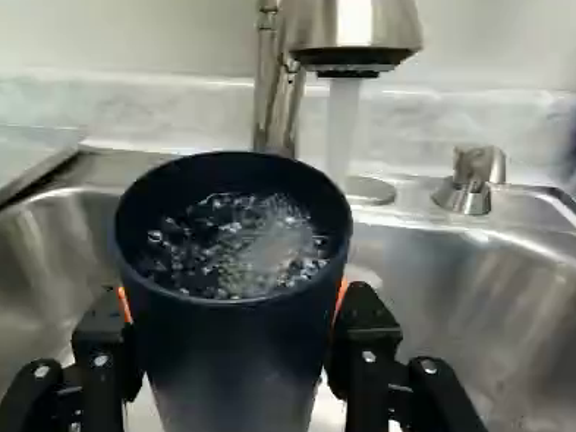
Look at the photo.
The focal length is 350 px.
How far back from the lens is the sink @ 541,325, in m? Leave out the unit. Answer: 0.332
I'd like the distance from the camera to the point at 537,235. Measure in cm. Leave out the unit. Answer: 35.3
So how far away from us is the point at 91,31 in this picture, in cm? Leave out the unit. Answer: 41.2
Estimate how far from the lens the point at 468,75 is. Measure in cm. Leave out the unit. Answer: 42.7
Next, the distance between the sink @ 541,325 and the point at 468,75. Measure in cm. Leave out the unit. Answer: 27.0
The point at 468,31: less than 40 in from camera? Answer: yes
